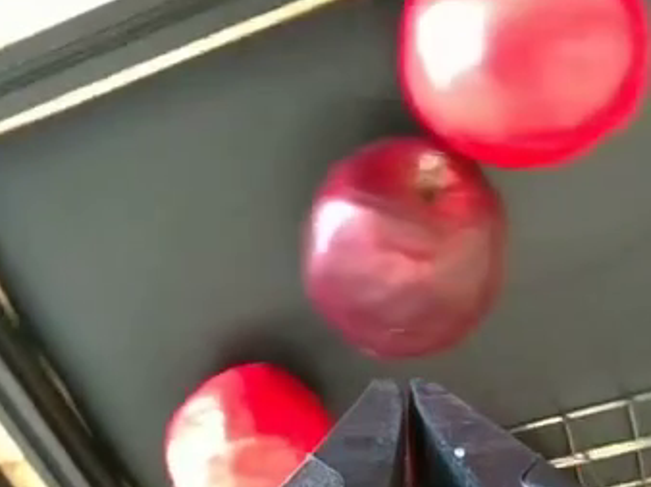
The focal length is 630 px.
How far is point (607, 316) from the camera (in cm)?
25.2
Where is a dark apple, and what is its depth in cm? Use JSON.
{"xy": [405, 247], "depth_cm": 17.8}
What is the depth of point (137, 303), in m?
0.26
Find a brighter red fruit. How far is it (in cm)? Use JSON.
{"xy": [522, 47], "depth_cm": 15.7}
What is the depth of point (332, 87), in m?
0.21
